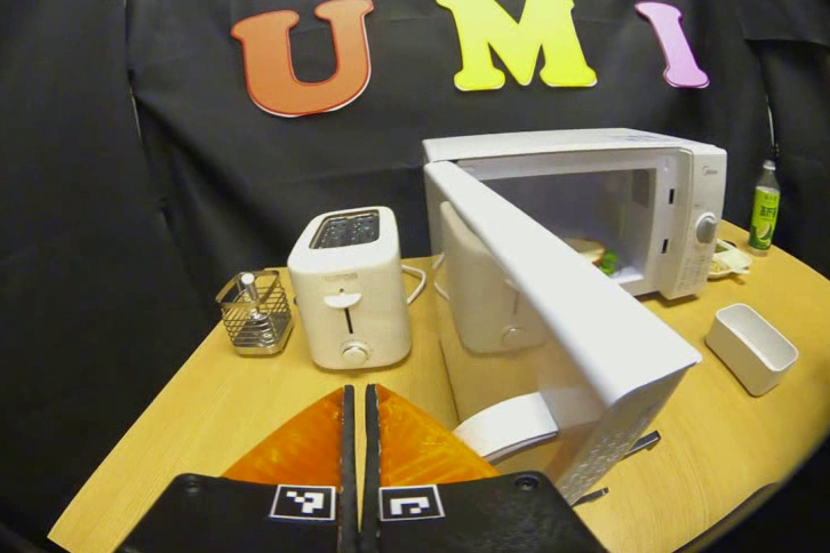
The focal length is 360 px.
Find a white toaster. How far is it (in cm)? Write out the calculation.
Location: (344, 261)
Edge pixels: (296, 297), (402, 282)
Size in the image = √((402 − 296)² + (297 − 282)²) = 107 px
Actual size ≈ 10.9 cm
Distance from the camera = focal length × actual size / size in the image = 360 × 10.9 / 107 = 36.7 cm
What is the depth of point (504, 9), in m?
0.627
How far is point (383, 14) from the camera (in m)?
0.642
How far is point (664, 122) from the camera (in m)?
0.661
